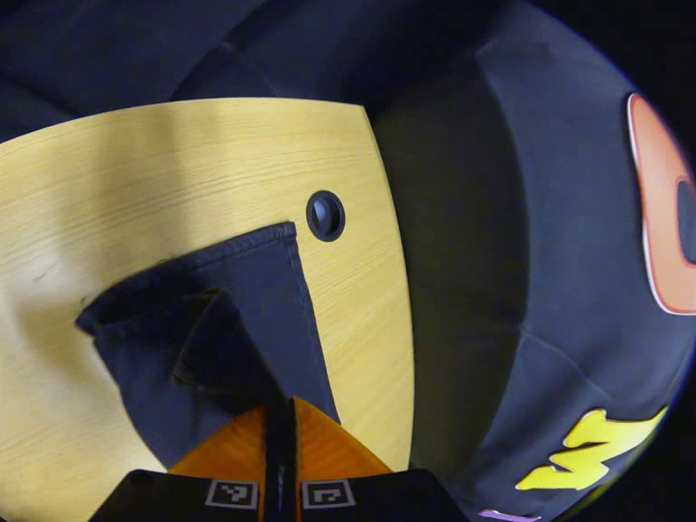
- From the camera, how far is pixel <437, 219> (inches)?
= 15.0
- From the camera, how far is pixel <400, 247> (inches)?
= 17.3
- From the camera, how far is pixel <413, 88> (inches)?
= 12.5
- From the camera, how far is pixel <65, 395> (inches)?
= 4.2
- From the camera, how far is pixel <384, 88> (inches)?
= 13.8
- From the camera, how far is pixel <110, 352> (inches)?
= 5.3
